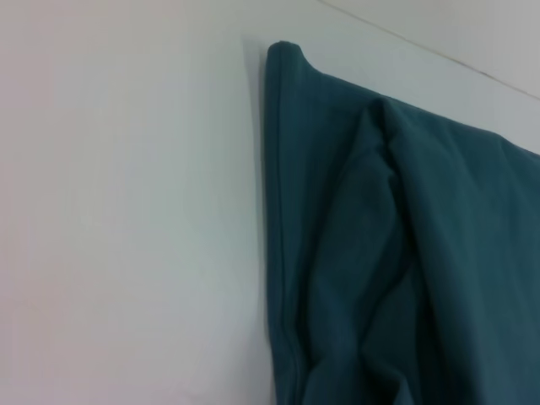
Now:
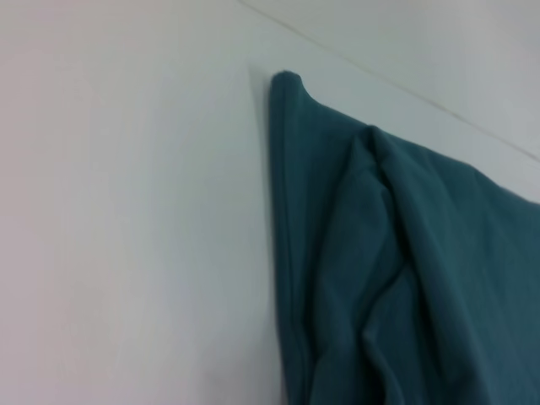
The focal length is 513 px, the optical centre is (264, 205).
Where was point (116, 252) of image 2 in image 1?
[85, 264]
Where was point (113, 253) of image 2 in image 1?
[82, 265]
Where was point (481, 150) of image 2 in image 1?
[514, 110]
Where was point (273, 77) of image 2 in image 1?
[270, 49]
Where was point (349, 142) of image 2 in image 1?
[357, 116]
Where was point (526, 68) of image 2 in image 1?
out of view
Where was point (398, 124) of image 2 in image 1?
[417, 88]
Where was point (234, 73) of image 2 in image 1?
[225, 46]
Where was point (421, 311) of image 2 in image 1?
[428, 312]
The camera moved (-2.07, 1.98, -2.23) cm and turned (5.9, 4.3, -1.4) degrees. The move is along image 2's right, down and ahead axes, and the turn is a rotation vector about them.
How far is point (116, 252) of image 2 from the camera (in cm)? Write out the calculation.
Same point in image 1: (85, 264)
Lens distortion: small
With the camera's turn undone = (85, 264) rotated by (-5.9, -4.3, 1.4) degrees = (35, 316)
Disparity in x = 35 - 116 = -81 px
Pixels from centre = 35 - 264 = -229 px
Depth = (focal length · move right - pixels from centre · move ahead) / disparity = (513 · (-2.07) - (-229) · (-2.23)) / (-81) = (-1061.91 - 510.67) / (-81) = -1572.58 / (-81) = 19.4 cm
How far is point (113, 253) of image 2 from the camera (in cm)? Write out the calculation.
Same point in image 1: (82, 265)
Lens distortion: small
With the camera's turn undone = (82, 265) rotated by (-5.9, -4.3, 1.4) degrees = (32, 317)
Disparity in x = 32 - 113 = -81 px
Pixels from centre = 32 - 264 = -232 px
Depth = (focal length · move right - pixels from centre · move ahead) / disparity = (513 · (-2.07) - (-232) · (-2.23)) / (-81) = (-1061.91 - 517.36) / (-81) = -1579.27 / (-81) = 19.5 cm
